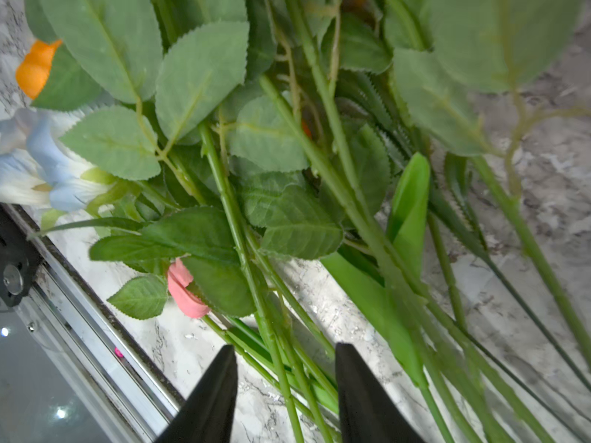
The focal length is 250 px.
1. is the spot at x=293, y=405 more distant from the lens than the spot at x=16, y=309
Write 1 for yes and 0 for no.
0
2. depth from camera for the spot at x=60, y=146
about 13cm
3. Of the spot at x=525, y=308 and the spot at x=3, y=253, which sits deeper in the scene?
the spot at x=3, y=253
4. Quick one: depth of the spot at x=195, y=165?
about 13cm
